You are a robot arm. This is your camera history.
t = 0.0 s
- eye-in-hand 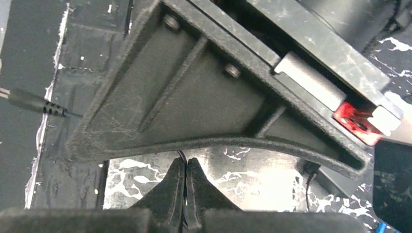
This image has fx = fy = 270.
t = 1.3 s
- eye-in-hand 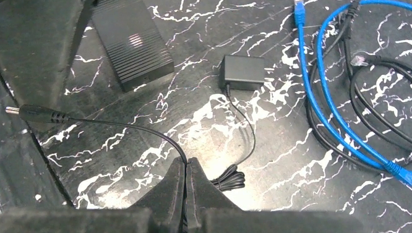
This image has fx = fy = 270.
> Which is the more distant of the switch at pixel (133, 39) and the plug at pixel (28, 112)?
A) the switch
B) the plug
A)
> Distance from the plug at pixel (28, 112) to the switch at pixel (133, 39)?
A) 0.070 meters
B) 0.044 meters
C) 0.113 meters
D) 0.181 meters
D)
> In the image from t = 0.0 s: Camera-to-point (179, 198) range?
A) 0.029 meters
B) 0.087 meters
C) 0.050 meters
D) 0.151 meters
B)
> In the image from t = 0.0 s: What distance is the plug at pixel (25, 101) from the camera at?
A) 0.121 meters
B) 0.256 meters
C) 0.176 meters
B)
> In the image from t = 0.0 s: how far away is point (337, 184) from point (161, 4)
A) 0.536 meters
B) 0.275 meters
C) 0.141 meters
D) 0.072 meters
B)
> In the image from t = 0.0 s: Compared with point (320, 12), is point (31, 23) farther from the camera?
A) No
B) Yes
B)
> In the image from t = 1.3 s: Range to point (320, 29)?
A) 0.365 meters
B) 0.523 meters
A)
